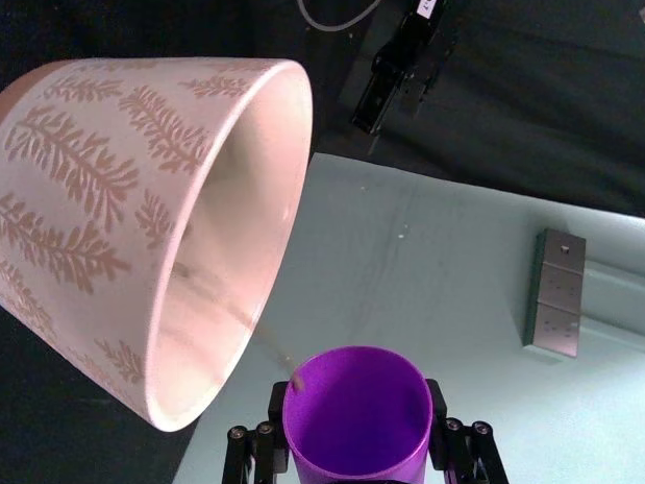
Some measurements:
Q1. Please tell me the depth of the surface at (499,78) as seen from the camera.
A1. 0.756 m

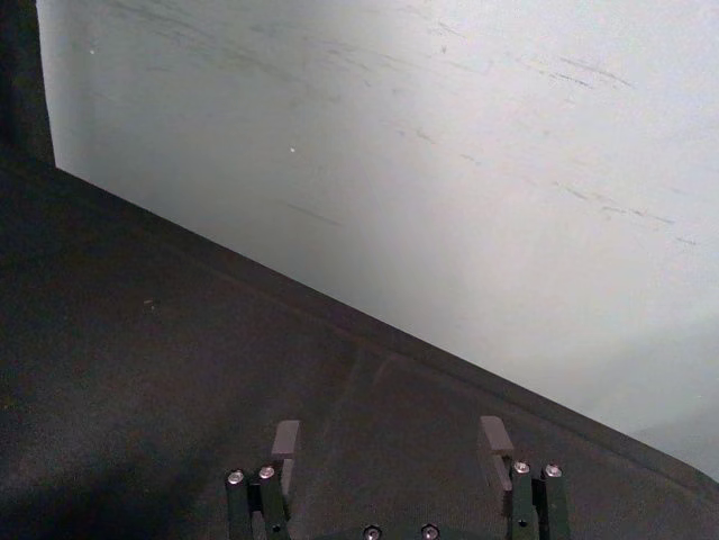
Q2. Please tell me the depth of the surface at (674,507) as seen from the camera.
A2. 0.350 m

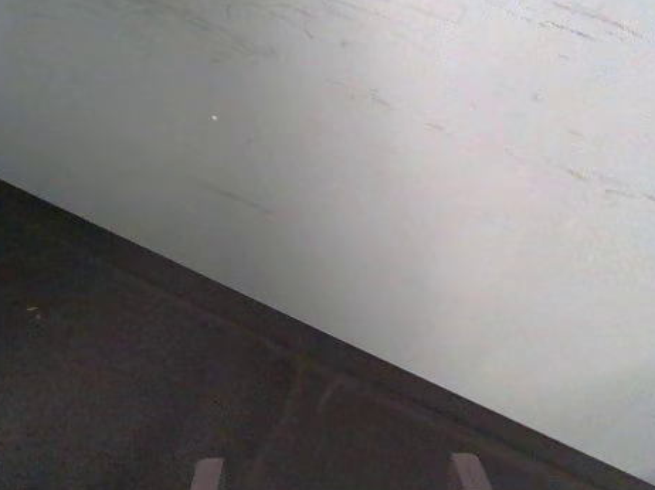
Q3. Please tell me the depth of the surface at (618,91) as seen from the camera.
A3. 0.578 m

